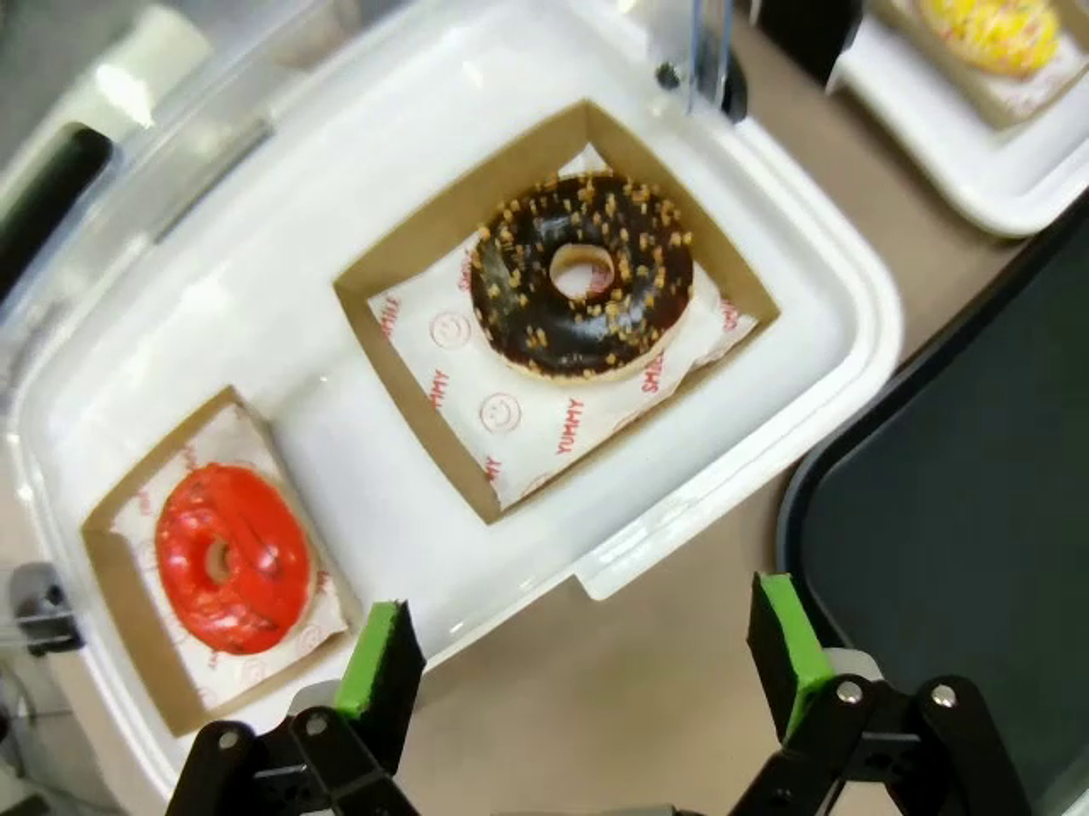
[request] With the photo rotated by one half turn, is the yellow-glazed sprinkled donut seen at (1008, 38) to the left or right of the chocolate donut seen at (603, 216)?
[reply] Left
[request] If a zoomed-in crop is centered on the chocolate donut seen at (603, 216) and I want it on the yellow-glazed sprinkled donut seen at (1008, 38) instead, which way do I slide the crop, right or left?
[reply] Right
